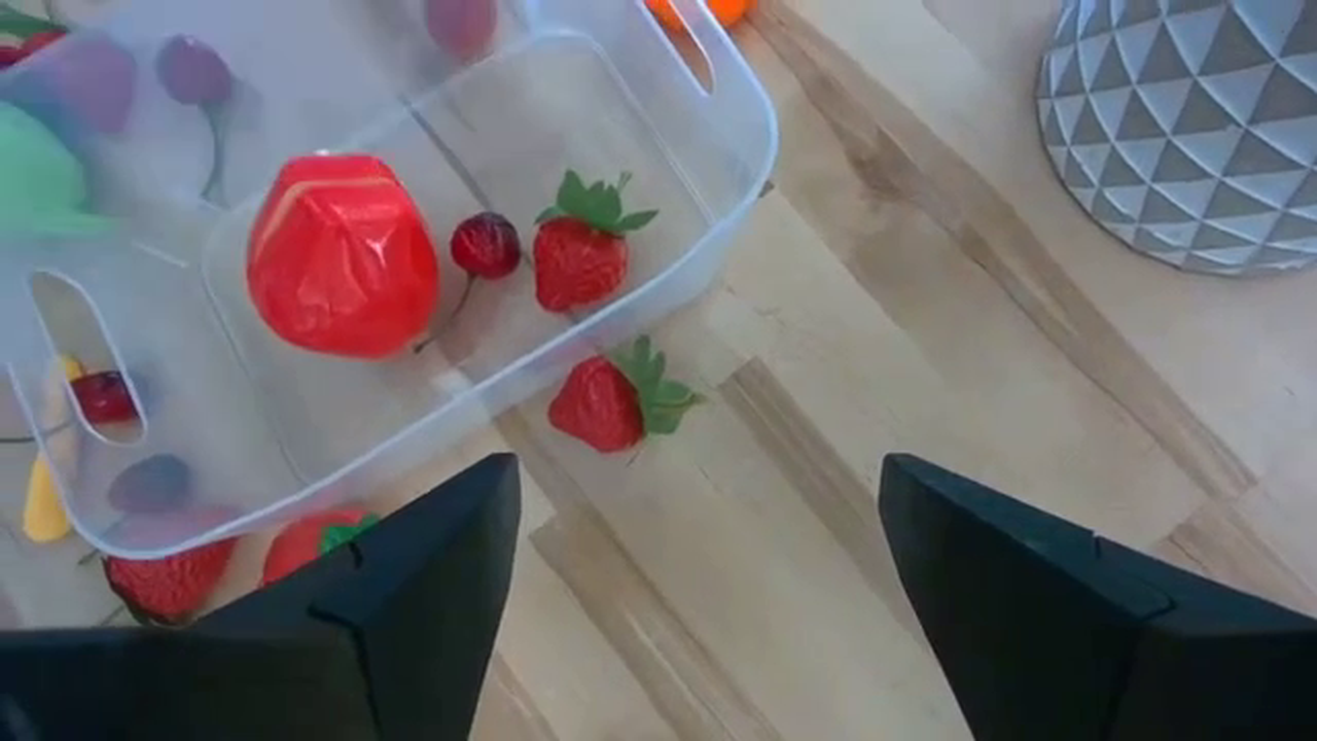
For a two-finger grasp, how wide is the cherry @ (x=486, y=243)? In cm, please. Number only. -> 2.4
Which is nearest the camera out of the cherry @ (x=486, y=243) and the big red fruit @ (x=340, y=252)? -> big red fruit
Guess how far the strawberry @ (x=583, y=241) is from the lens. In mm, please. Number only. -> 214
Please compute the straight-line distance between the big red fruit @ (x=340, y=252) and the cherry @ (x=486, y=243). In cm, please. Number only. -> 4.9
